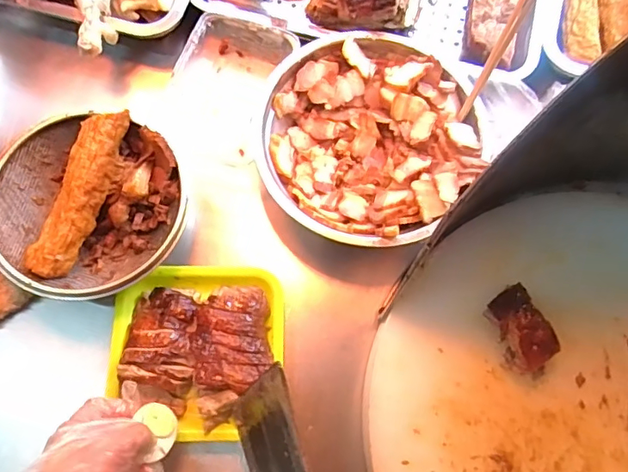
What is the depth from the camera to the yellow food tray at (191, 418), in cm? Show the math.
Opposite edges: (108, 355), (284, 355)
Actual size across the line of sight ≈ 15.8 cm
Apparent size = 284 − 108 = 176 px
Focal length ≈ 510 px
Distance from the camera = focal length × actual size ÷ apparent size = 510 × 15.8 ÷ 176 = 45.8 cm
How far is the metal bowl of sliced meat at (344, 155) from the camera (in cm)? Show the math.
Opposite edges: (256, 139), (482, 139)
Actual size across the line of sight ≈ 22.0 cm
Apparent size = 482 − 256 = 226 px
Distance from the camera = focal length × actual size ÷ apparent size = 510 × 22.0 ÷ 226 = 49.6 cm
